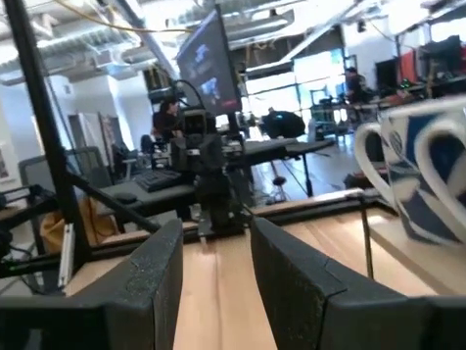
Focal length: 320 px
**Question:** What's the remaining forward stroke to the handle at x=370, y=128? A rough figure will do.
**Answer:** 7 inches

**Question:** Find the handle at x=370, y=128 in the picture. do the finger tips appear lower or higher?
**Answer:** lower

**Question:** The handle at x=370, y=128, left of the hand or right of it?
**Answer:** right

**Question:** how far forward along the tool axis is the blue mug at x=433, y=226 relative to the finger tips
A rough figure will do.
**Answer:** 4 inches

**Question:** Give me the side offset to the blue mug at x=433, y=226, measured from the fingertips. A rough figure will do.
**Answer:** right: 7 inches

